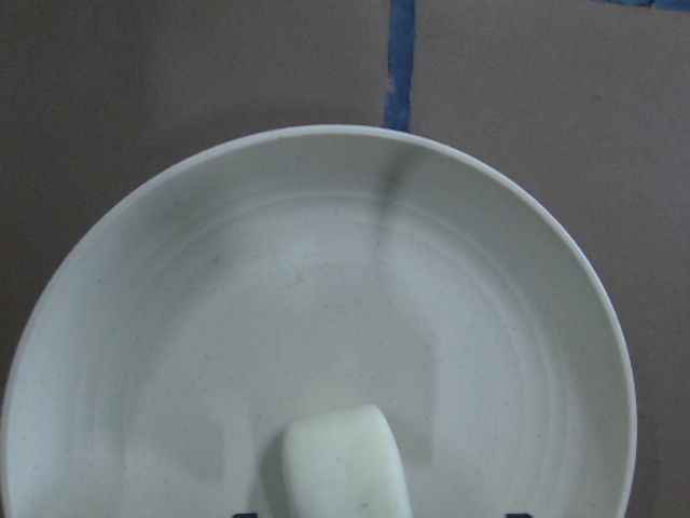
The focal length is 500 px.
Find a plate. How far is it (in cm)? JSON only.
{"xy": [307, 270], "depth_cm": 19.0}
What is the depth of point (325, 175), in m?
0.181
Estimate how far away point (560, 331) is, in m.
0.191
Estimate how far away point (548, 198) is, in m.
0.201
